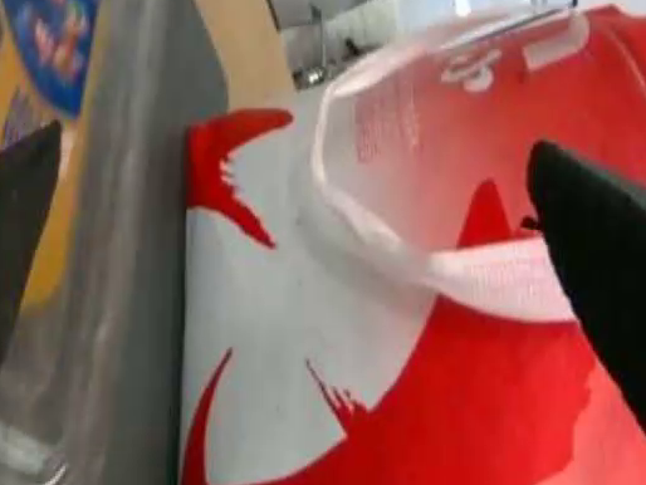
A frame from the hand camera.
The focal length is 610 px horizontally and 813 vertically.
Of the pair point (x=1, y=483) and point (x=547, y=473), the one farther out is point (x=547, y=473).
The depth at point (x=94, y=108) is 309 millimetres.
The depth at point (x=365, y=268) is 295 millimetres.
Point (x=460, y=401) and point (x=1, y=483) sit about 175 millimetres from each other.
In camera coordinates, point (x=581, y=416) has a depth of 252 millimetres.
